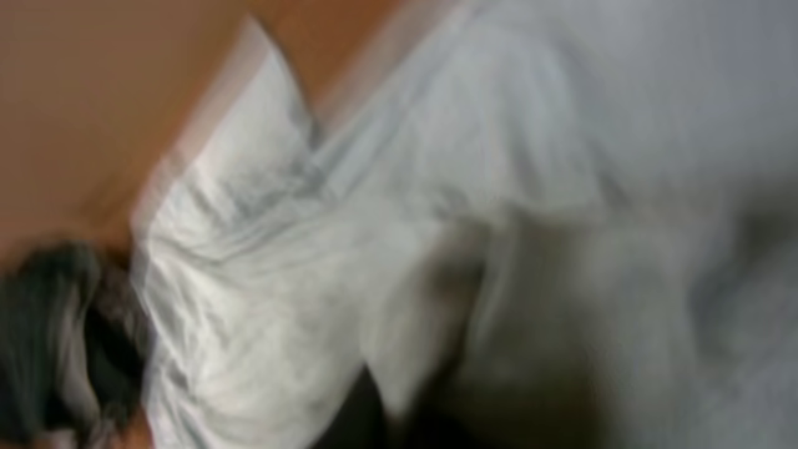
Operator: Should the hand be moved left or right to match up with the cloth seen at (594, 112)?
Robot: right
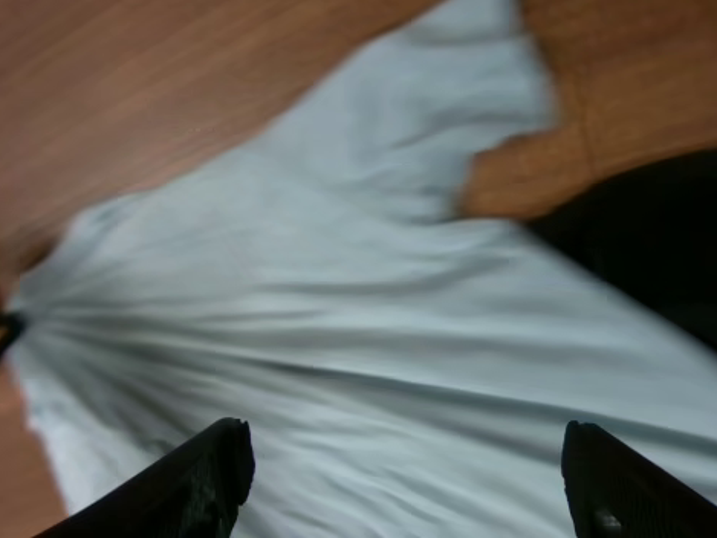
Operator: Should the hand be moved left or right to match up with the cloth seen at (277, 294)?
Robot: left
